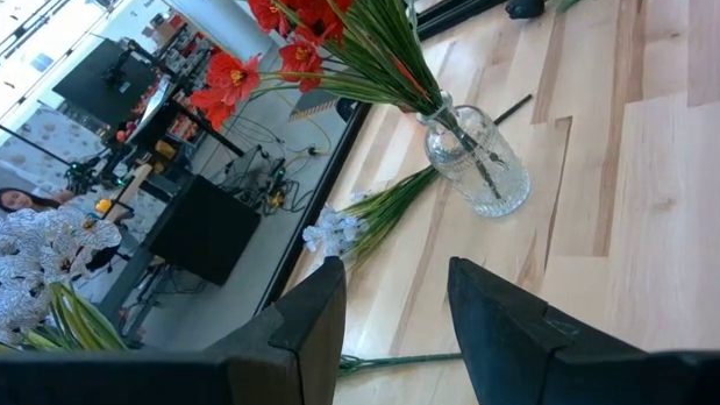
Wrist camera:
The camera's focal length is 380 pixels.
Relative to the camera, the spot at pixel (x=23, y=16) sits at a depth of 387 cm.
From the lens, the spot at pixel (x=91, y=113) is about 272 cm away.
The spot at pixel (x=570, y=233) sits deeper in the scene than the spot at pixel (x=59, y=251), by 9 cm.
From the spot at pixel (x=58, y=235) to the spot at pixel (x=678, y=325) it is 38 cm.
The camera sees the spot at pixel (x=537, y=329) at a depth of 6 cm.
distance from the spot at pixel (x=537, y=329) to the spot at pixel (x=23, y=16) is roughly 549 cm
